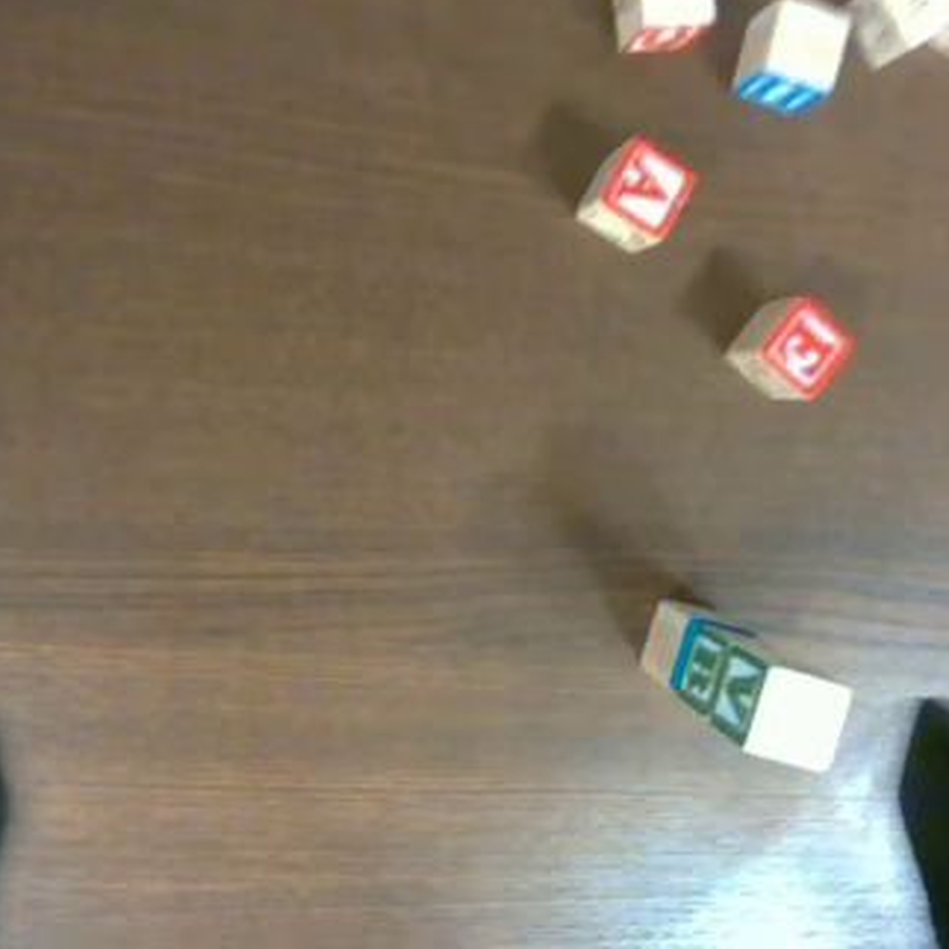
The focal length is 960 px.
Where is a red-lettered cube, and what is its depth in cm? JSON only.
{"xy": [788, 355], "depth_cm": 37.5}
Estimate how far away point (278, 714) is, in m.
0.377
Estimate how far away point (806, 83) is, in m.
0.373
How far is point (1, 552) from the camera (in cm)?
35.8
